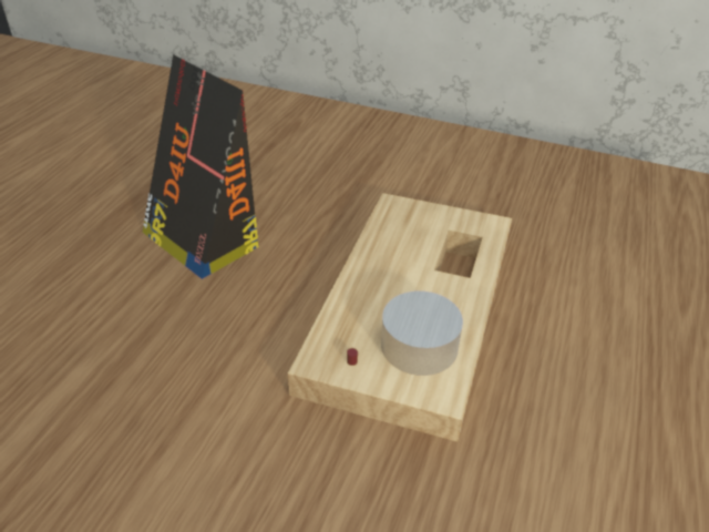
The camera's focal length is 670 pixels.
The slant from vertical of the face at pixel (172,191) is 22 deg.
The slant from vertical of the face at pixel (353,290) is 90 deg.
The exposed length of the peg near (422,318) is 2.0 cm.
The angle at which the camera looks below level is 40 deg.
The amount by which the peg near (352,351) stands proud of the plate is 0.7 cm.
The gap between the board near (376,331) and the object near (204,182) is 6.5 cm.
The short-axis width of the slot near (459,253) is 2.2 cm.
